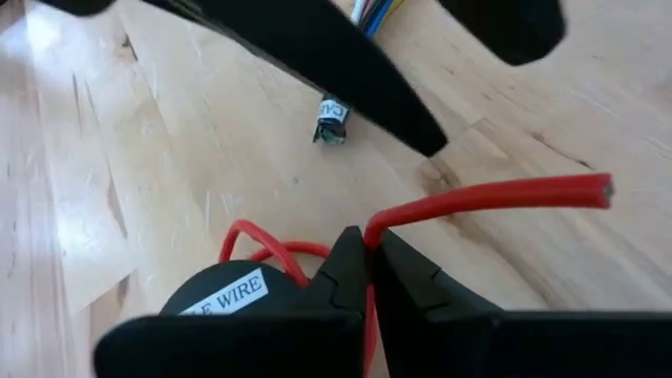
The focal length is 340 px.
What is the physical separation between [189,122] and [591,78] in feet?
0.655

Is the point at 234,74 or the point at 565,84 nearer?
the point at 565,84

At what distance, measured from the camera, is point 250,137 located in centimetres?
18.1

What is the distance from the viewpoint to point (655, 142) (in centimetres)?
12.1

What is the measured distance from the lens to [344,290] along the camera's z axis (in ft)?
0.219

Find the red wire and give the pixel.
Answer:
(386, 224)

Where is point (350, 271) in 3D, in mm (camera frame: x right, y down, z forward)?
(3, 19, 75)

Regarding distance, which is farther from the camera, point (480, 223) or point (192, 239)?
point (192, 239)

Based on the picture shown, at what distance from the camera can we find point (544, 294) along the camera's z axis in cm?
11.4

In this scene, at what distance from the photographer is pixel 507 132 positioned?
13.9 centimetres

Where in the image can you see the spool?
[215,296]

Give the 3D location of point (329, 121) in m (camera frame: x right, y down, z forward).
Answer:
(-0.003, -0.030, 0.154)

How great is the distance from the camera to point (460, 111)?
149mm

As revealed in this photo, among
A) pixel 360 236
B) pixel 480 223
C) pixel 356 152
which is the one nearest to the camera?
pixel 360 236

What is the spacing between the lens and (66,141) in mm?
232

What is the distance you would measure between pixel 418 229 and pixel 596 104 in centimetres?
8.5

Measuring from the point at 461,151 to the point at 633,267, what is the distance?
68 millimetres

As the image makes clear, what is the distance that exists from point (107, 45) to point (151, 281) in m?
0.204

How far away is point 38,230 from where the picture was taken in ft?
0.679
